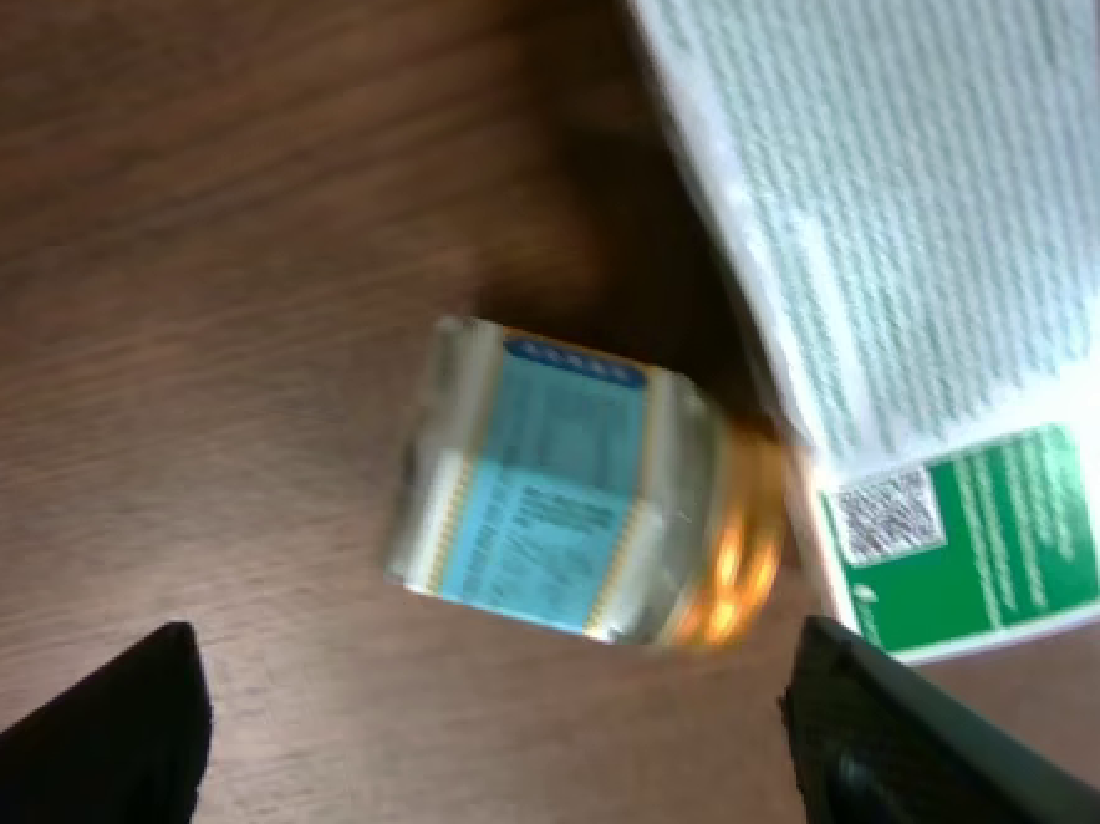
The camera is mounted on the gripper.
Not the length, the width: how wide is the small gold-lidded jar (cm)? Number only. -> 3.7
